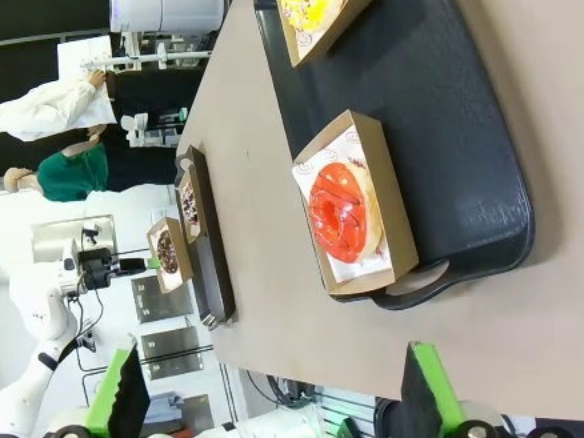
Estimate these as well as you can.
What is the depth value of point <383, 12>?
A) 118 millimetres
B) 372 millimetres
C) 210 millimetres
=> B
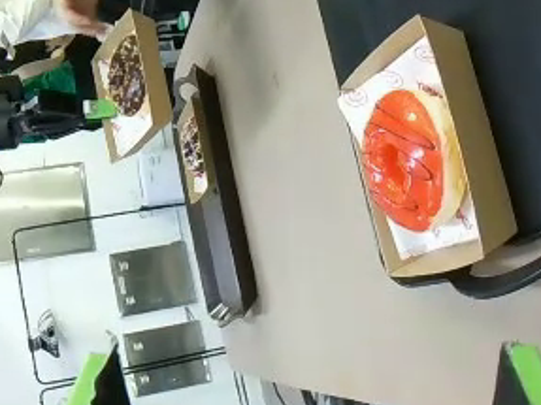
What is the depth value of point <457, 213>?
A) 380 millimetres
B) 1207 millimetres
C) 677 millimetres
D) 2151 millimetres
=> A
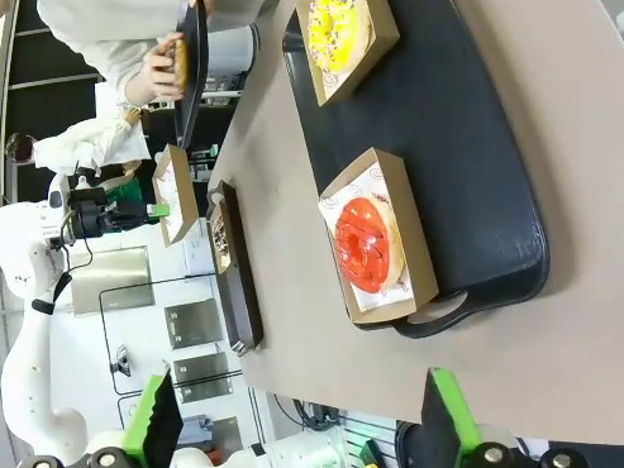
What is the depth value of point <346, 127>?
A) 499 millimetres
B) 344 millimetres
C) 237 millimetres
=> A
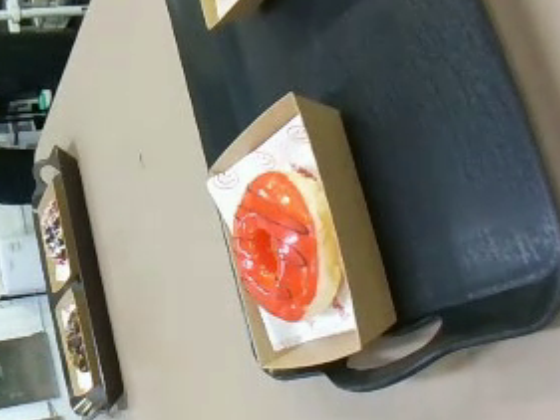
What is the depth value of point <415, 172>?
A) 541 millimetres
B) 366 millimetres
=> B
